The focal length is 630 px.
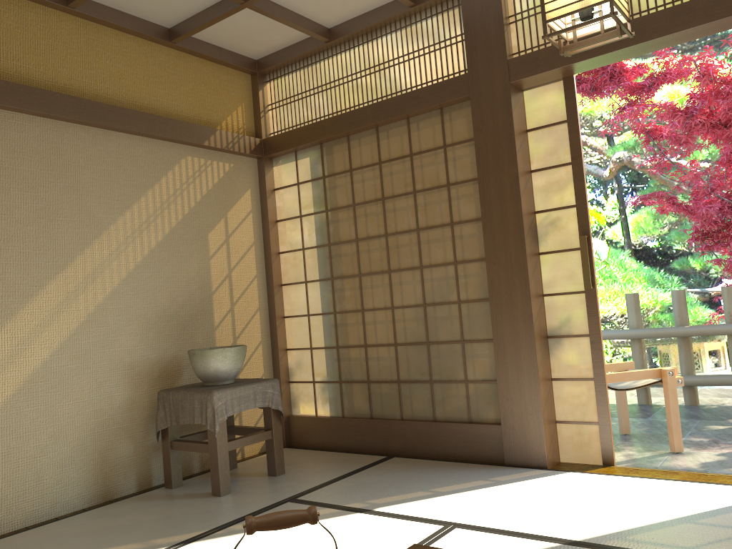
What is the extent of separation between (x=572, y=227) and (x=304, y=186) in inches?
79.8

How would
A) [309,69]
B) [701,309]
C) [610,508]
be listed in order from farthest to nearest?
[701,309], [309,69], [610,508]

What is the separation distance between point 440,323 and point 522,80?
156 centimetres

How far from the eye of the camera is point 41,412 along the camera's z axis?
3.44m

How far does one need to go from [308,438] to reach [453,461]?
1.26 meters

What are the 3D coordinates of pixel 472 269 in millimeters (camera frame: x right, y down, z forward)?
(665, -29, 3944)

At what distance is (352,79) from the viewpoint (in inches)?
177

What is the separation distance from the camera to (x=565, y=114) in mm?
3707

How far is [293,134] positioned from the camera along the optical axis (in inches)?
186

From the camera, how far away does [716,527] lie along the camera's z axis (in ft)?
8.20

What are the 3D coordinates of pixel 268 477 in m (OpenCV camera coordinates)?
(-0.60, 1.25, 3.88)

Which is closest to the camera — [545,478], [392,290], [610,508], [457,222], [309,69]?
[610,508]

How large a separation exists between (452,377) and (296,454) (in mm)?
1292

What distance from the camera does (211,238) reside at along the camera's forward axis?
4.51 m

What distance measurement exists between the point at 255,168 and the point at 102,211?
1.38 metres

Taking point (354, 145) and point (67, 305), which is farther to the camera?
point (354, 145)

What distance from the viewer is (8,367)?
10.9 ft

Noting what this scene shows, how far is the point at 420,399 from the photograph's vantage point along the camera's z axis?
418cm

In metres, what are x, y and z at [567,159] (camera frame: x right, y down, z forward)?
(1.18, -0.67, 3.70)

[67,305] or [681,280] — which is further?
[681,280]

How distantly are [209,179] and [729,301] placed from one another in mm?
4444

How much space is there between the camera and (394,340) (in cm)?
430
